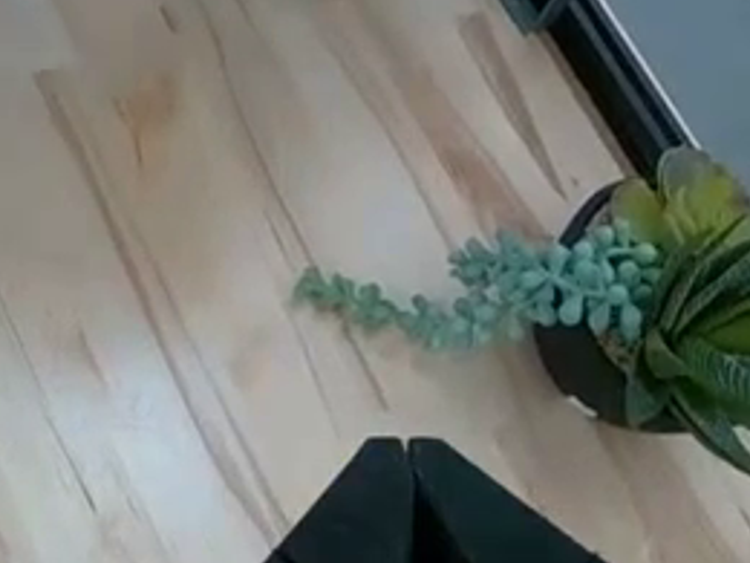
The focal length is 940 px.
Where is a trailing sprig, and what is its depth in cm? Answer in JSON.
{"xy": [537, 284], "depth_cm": 32.6}
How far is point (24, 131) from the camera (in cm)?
37.1
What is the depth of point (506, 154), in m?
0.434
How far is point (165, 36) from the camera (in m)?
0.406
